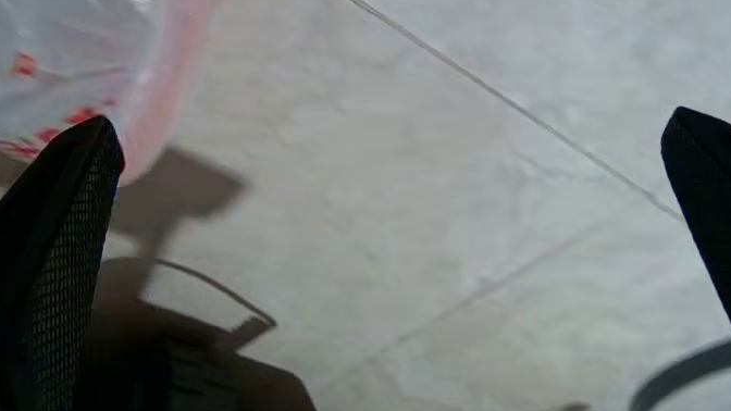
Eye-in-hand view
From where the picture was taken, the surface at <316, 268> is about 0.466 m away.
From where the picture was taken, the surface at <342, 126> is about 0.356 m away.
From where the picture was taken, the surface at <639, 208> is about 0.424 m away.
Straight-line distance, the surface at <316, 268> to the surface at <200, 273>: 0.077 m.
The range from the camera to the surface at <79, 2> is 0.178 m.
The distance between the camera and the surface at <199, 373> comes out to 0.503 m.
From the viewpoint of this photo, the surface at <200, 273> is 0.465 m away.
